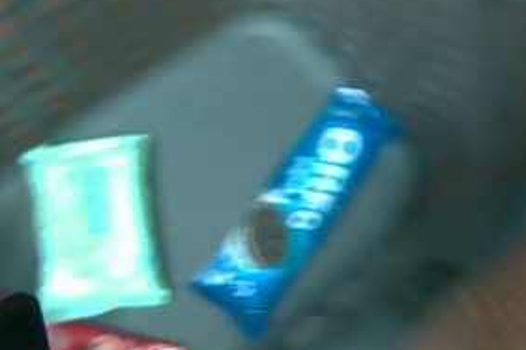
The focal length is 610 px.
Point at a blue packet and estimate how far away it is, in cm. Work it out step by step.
Position in the image: (266, 251)
Edges: (225, 310), (377, 105)
Size in the image = √((377 - 225)² + (310 - 105)²) = 255 px
True size ≈ 19.6 cm
Distance from the camera = focal length × true size / size in the image = 610 × 19.6 / 255 = 46.9 cm
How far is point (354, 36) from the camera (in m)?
0.473
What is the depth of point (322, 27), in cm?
50.0
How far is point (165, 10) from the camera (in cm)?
45.5
